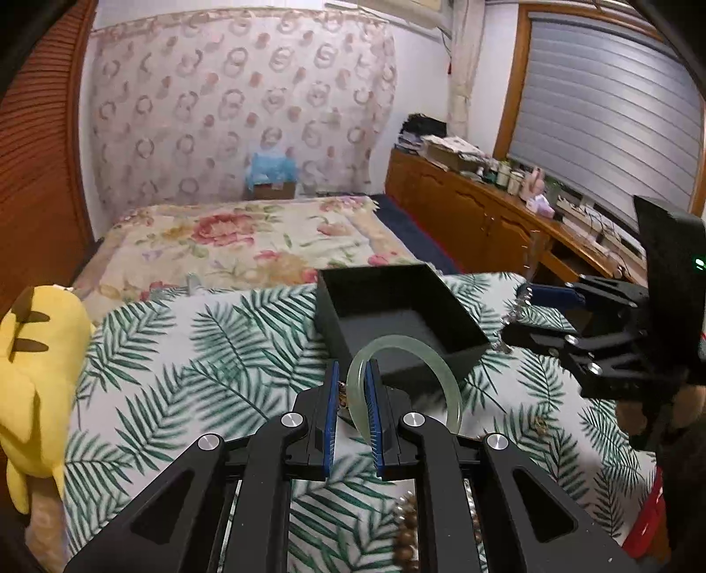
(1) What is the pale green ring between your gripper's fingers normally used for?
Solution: It looks like a bangle, which is worn around the wrist as jewellery.
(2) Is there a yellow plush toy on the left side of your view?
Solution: Yes, there is.
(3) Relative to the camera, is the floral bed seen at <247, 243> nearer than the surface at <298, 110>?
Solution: yes
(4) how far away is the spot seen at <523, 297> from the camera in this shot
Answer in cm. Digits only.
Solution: 19.0
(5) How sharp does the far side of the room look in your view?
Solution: The far side of the room looks a little soft, without much fine detail.
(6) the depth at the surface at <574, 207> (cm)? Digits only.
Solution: 116.4
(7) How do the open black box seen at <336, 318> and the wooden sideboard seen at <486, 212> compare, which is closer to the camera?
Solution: open black box
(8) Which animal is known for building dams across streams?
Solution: The beaver.
